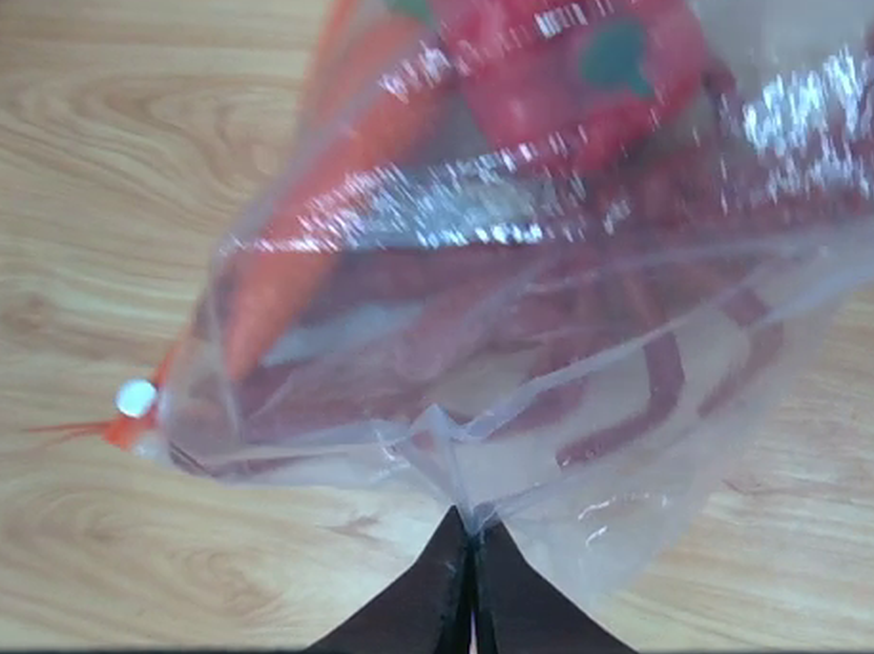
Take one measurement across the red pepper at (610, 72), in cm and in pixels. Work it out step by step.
True span ~ 7.9 cm
Endpoints: (458, 72), (707, 72)
Span in the image = 707 - 458 = 249 px
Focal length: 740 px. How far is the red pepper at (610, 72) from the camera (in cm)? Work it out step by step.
Distance = focal length * true span / span in the image = 740 * 7.9 / 249 = 23.5 cm
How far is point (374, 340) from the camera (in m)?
0.27
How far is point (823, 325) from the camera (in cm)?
26.7
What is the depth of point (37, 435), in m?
0.36
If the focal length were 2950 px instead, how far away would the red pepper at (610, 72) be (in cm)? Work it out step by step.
Distance = focal length * true span / span in the image = 2950 * 7.9 / 249 = 93.6 cm
